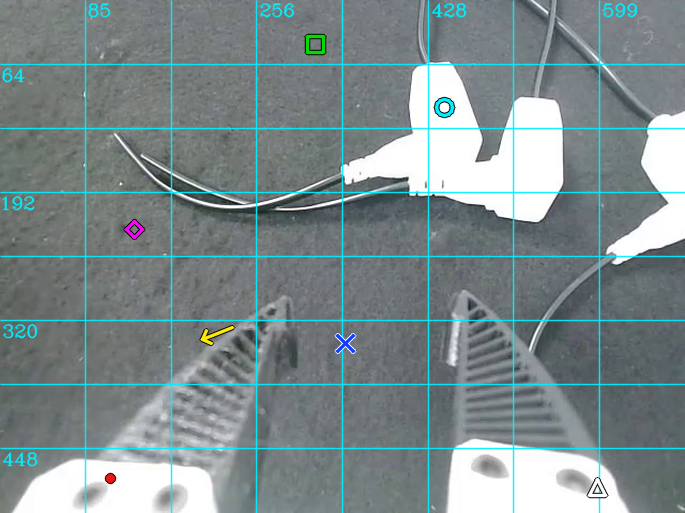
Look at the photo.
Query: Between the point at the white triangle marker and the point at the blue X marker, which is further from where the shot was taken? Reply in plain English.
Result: Comparing the point at the white triangle marker and the point at the blue X marker, the more distant object is the point at the blue X marker.
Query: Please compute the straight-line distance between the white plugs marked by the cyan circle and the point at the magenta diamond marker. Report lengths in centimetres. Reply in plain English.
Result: The segment joining the white plugs marked by the cyan circle and the point at the magenta diamond marker has a length of 14.7 cm.
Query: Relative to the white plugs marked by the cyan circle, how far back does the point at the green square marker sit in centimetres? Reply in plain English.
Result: Depth-wise, the point at the green square marker exceeds the white plugs marked by the cyan circle by 5.3 cm.
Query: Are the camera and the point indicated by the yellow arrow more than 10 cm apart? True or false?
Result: True.
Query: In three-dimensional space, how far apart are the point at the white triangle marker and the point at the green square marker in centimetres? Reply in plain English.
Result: The point at the green square marker lies at a distance from the point at the white triangle marker of about 24.0 cm.
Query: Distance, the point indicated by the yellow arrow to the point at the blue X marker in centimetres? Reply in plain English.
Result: The distance from the point indicated by the yellow arrow to the point at the blue X marker is 5.8 cm.
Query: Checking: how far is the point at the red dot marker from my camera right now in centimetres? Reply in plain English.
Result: The picture puts the point at the red dot marker at a depth of 7.4 cm.
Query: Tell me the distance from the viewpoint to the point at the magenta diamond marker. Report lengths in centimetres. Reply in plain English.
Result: From the lens, the point at the magenta diamond marker is about 21.9 cm away.
